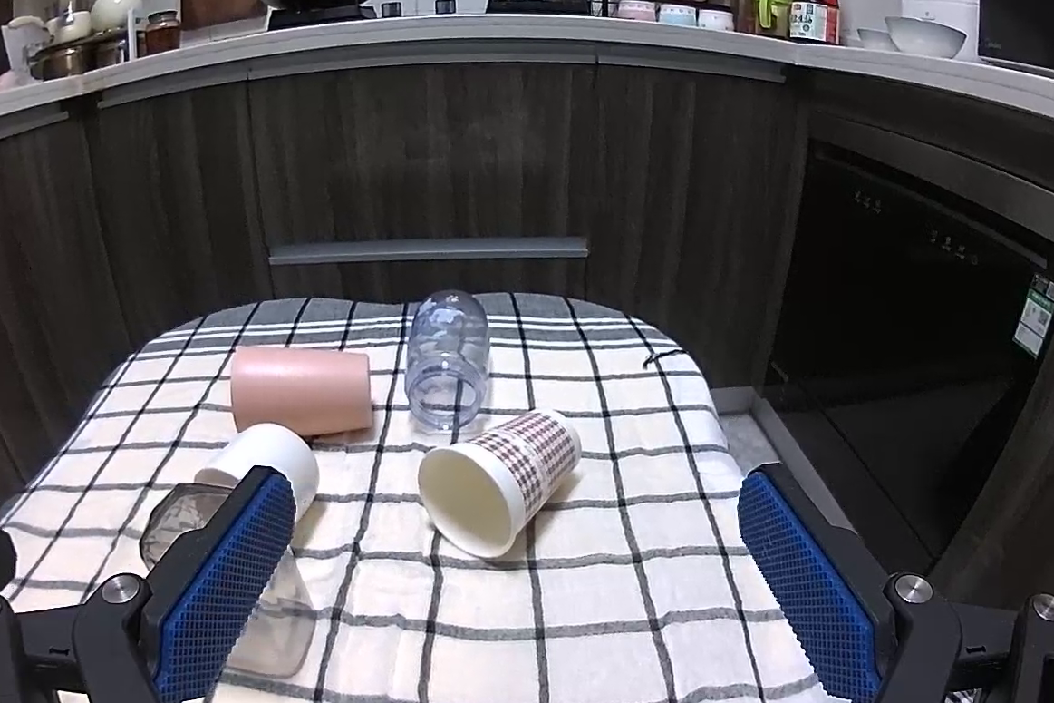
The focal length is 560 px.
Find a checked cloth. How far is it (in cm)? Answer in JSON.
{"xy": [605, 695], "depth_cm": 22.8}
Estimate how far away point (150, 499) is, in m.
0.330
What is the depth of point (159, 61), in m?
0.754
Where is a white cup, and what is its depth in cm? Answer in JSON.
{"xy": [268, 444], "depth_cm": 31.3}
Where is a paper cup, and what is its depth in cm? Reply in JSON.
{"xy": [479, 490], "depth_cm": 30.9}
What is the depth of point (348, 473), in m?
0.380
